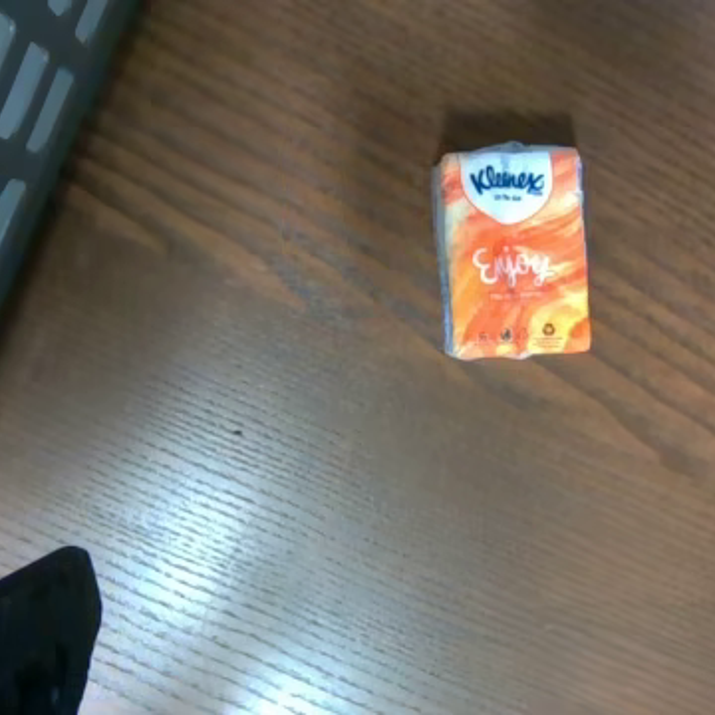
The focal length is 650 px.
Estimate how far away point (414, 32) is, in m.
0.25
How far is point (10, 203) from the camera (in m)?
0.19
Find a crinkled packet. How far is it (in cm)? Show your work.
Position in the image: (509, 185)
Opposite edges: (505, 146), (516, 356)
Size in pixels = √((516 − 505)² + (356 − 146)²) = 210 px
Physical size ≈ 7.5 cm
Distance from the camera = focal length × physical size ÷ size in pixels = 650 × 7.5 ÷ 210 = 23.2 cm
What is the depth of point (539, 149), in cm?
23.3
